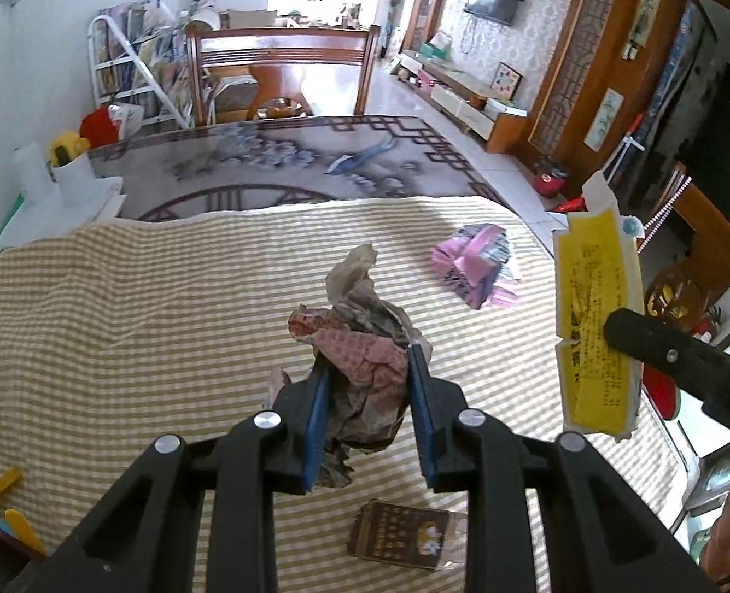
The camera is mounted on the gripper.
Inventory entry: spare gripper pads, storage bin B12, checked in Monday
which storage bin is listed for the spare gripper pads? The spare gripper pads are listed in bin B12.
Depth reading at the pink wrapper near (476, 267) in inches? 12.9in.
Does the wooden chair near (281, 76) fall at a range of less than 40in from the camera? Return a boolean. True
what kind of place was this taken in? It looks like a room in a home, with a dining table and shelves of books behind it.
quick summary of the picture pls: A black gripper holds a crumpled piece of brownish paper above a checked cloth, with other wrappers around it and furniture in the background.
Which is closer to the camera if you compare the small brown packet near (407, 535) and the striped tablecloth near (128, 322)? The small brown packet.
